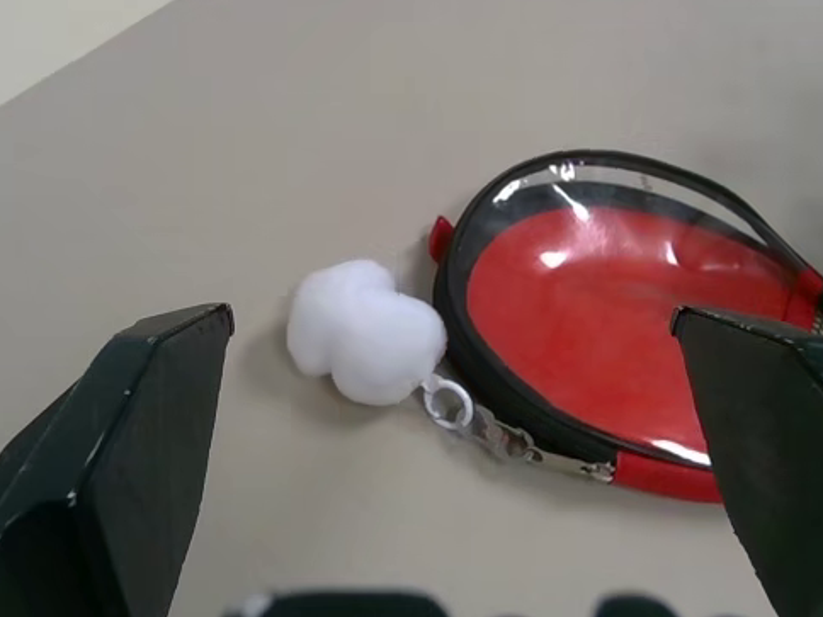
I'm curious how wide the pompom at (x=356, y=330) is. [centimetres] Leave out the unit.
5.9
How far away from the viewer does the pompom at (x=356, y=330) sit? [centimetres] Leave out the unit.
24.4
